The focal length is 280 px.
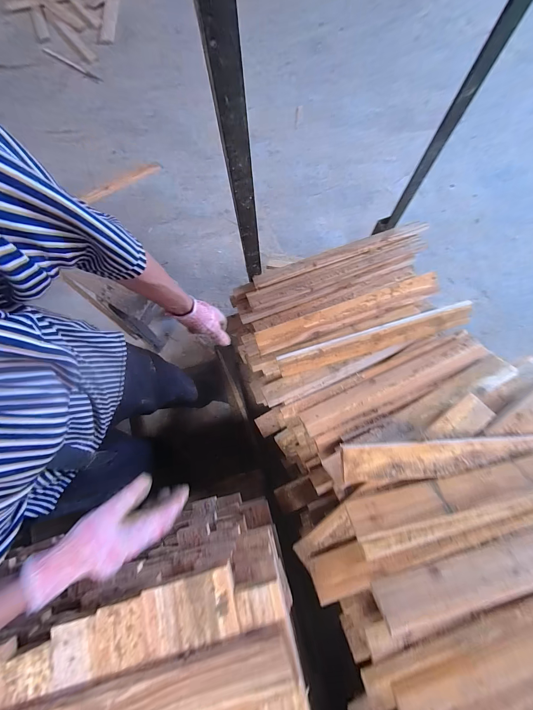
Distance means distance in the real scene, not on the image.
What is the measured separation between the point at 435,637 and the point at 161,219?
1.70 m

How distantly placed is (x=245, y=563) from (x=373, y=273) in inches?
28.46

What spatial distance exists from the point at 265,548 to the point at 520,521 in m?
0.44

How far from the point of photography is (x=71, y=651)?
0.37 metres

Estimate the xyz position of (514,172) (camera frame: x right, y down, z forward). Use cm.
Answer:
(125.5, -92.3, 141.9)

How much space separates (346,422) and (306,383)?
138 mm

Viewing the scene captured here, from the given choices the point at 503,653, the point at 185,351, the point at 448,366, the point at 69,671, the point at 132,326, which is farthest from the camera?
the point at 185,351

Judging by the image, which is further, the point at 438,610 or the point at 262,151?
the point at 262,151

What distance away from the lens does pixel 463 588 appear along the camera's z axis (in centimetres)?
43.3

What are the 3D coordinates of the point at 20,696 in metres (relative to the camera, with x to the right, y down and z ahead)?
(-0.313, 0.434, 0.356)

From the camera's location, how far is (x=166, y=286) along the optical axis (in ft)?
1.44

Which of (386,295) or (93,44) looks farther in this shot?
(93,44)

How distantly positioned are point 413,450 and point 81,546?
1.733 ft

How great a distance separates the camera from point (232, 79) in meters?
0.34

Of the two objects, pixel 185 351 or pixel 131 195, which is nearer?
pixel 185 351

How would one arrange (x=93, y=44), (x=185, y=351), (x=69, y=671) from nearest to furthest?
1. (x=69, y=671)
2. (x=185, y=351)
3. (x=93, y=44)

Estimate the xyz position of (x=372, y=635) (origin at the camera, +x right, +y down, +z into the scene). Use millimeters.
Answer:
(163, 433, 432)

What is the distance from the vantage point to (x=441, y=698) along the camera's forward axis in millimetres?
398

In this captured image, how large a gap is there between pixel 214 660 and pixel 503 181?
207.3 cm

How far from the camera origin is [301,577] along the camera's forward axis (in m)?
0.77

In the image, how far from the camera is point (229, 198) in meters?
1.46

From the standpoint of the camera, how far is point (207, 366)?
3.877 ft

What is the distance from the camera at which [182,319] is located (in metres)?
0.52
